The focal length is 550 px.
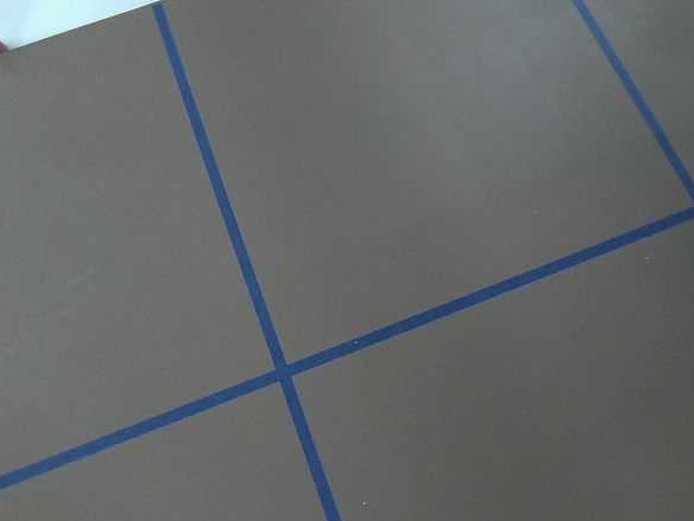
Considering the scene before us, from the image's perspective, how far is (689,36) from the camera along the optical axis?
54.1 cm

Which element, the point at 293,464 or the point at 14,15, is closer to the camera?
the point at 293,464

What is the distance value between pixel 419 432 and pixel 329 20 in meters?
0.401

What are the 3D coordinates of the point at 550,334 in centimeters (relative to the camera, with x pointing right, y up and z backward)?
(17.2, -6.3, -46.3)

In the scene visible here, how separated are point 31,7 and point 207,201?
404 mm

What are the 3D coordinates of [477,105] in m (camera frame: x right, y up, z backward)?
(0.123, 0.146, -0.523)

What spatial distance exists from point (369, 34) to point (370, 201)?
6.94 inches

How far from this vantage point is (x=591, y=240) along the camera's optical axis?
1.591 ft

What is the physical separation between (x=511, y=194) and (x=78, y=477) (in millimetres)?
436

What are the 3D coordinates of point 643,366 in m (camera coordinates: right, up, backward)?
(0.247, -0.088, -0.455)

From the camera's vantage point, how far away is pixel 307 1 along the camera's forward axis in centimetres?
55.8

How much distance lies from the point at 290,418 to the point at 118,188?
10.23 inches

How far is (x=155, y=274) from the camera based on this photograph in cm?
48.3

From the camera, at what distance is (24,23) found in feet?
2.199

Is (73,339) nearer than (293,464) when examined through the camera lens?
No

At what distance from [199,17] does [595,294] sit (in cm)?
46.1

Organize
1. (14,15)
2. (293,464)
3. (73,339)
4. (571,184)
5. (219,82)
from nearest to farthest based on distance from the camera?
(293,464)
(73,339)
(571,184)
(219,82)
(14,15)

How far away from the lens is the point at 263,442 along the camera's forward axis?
444mm

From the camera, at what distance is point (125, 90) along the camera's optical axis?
534 mm

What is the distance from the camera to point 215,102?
529 millimetres

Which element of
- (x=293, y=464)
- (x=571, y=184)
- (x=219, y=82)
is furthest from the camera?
(x=219, y=82)

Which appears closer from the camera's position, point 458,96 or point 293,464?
point 293,464

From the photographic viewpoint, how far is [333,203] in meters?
0.499
